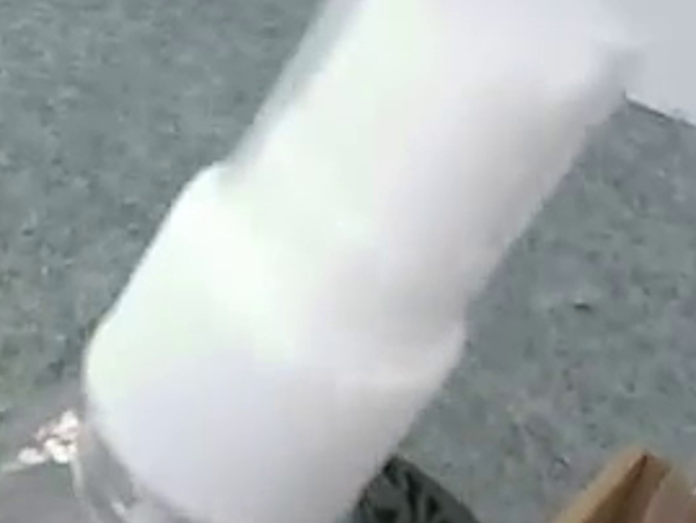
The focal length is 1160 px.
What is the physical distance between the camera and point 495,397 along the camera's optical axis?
44.3cm

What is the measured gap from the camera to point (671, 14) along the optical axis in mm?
575

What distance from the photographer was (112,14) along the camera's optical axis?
0.540m

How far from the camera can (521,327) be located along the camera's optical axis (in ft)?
1.534

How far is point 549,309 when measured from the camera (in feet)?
1.562

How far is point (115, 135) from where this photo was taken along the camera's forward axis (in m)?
0.486

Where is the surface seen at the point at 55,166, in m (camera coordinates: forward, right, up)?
(0.464, -0.119, 0.039)

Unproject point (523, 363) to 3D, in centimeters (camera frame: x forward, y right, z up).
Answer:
(45.5, 6.6, -3.9)

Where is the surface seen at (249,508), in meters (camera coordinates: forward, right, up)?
(0.102, -0.009, -0.022)

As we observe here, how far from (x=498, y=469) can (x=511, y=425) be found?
19mm

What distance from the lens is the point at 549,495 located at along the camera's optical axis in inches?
16.65

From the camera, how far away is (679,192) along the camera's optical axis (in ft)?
1.758

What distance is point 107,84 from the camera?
0.506m
